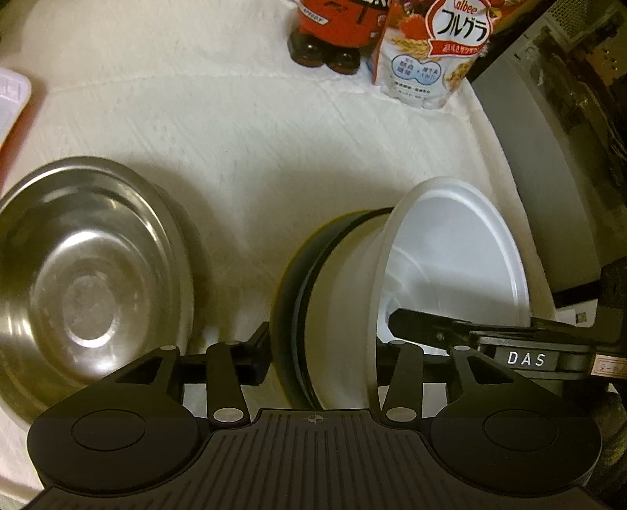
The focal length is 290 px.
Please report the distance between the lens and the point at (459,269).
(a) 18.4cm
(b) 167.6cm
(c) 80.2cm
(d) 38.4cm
(a)
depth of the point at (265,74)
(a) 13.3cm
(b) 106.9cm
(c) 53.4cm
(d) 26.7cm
(d)
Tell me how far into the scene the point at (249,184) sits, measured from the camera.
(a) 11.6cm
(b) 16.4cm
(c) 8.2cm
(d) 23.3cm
(d)
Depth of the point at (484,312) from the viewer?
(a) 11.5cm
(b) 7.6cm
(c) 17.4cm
(c)
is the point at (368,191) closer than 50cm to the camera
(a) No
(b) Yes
(b)
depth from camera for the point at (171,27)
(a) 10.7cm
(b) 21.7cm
(b)
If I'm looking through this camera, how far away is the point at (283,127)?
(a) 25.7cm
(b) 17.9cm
(a)
